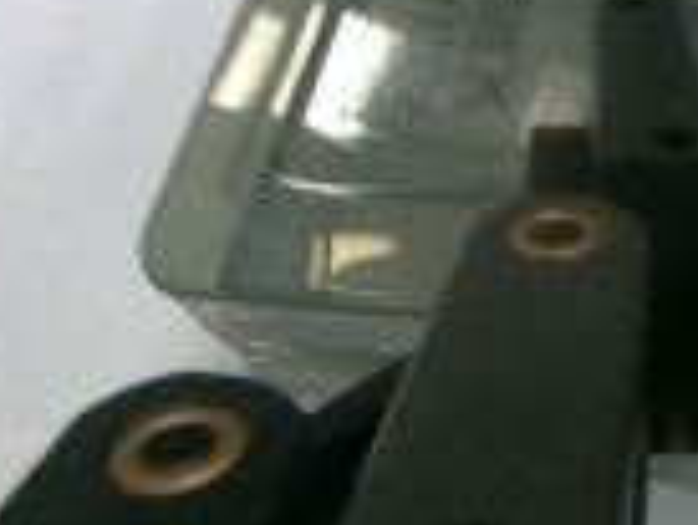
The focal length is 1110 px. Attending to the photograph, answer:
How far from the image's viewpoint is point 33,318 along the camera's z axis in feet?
0.586

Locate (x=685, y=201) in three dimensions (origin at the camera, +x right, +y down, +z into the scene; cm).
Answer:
(2.6, -0.5, 8.3)

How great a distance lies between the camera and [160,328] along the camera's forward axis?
7.01 inches

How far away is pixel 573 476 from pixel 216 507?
0.062 ft

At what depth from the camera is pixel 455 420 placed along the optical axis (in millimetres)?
64

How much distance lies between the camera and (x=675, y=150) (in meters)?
0.083

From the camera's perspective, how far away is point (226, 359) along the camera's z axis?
0.578 feet

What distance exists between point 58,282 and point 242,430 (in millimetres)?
117

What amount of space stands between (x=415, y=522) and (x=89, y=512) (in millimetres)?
17

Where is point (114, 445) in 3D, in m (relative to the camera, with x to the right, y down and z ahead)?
(-0.012, 0.010, 0.068)

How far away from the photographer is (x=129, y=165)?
0.187 metres

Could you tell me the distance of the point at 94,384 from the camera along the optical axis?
0.575 feet

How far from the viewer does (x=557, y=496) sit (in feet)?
0.187

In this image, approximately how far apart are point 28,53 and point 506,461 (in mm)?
153

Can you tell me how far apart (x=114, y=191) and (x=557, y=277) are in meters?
0.122

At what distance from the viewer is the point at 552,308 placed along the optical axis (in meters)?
0.072

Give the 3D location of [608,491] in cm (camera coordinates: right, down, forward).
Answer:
(1.3, 1.2, 5.7)
